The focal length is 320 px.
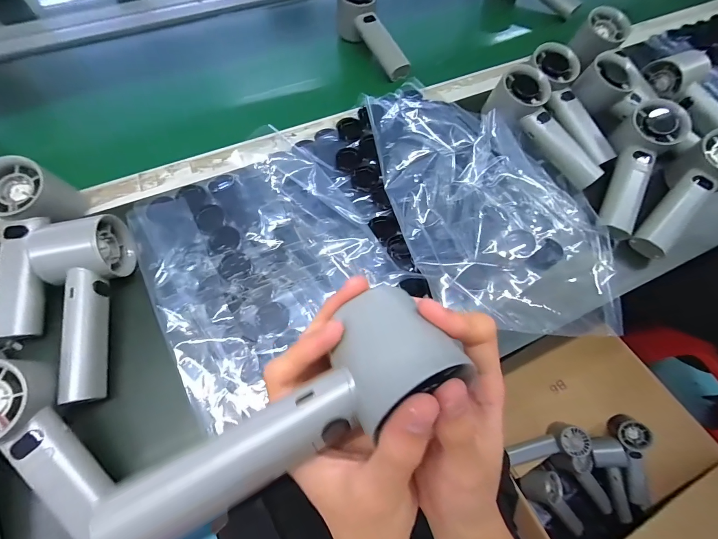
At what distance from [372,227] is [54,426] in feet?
0.976

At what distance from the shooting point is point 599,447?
0.656 m

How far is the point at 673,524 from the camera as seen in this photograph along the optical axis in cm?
55.6

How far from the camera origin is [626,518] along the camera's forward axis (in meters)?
0.638

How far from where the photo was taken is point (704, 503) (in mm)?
534

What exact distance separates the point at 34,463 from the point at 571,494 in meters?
0.880

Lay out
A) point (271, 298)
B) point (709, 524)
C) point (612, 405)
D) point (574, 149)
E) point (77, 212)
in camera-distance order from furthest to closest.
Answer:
point (612, 405) → point (709, 524) → point (574, 149) → point (77, 212) → point (271, 298)

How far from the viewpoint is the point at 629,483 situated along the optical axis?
0.639 meters

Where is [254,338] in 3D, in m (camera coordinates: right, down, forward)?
(-0.090, 0.059, 0.279)

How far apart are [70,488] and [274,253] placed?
22.4 cm

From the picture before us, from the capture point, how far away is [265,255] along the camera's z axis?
1.051 ft

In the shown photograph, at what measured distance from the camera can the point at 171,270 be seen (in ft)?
0.970

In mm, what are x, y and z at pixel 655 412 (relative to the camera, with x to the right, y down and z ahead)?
(665, 319, 728)

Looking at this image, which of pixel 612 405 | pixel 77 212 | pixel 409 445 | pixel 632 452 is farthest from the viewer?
pixel 612 405

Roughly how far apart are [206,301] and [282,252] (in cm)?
8.2

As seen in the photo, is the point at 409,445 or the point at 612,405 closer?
the point at 409,445

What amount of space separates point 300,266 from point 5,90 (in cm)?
101.5

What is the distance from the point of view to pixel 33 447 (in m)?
0.227

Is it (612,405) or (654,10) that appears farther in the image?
(612,405)

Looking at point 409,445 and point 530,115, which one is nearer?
point 409,445

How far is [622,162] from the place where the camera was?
0.360m

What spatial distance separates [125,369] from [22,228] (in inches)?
6.24

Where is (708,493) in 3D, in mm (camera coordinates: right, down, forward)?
(571, 367, 532)
